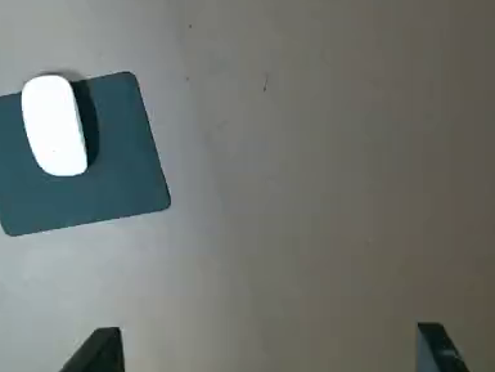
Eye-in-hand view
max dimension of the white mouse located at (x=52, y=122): 11.0 cm
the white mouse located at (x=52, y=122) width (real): 6.1 cm
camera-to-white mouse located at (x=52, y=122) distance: 53.4 cm
